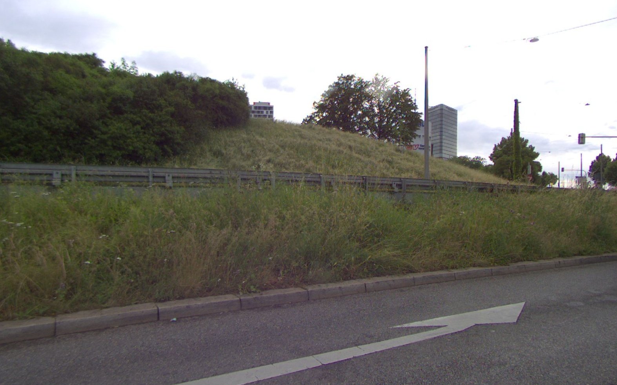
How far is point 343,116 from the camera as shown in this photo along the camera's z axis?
2103 inches

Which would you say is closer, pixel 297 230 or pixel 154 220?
pixel 154 220

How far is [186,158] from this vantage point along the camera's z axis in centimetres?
2466

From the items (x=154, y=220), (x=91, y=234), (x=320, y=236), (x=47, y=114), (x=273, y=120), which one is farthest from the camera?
(x=273, y=120)

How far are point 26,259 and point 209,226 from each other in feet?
7.67

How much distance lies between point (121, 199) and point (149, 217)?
0.78 metres

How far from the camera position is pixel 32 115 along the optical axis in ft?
61.2

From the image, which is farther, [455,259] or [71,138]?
[71,138]

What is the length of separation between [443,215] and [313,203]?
2972mm

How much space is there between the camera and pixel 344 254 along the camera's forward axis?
630cm

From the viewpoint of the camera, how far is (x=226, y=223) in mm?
6132

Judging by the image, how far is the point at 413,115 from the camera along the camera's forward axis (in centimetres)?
4969

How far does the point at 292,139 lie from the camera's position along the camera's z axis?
3292 centimetres

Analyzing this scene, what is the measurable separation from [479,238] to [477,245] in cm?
28

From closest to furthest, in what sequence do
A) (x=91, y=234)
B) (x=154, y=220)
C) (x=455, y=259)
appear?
(x=91, y=234) → (x=154, y=220) → (x=455, y=259)

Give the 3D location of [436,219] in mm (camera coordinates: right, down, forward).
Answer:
(2659, 543, 8180)

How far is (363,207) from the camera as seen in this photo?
336 inches

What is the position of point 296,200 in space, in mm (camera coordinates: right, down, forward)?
(-243, 152, 7743)

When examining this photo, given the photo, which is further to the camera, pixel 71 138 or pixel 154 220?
pixel 71 138

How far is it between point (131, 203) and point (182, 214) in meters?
0.79

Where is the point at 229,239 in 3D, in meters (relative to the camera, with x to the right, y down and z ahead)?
(-1.19, 0.69, 5.77)

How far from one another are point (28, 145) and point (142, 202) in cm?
1773

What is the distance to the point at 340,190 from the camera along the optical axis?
951 centimetres
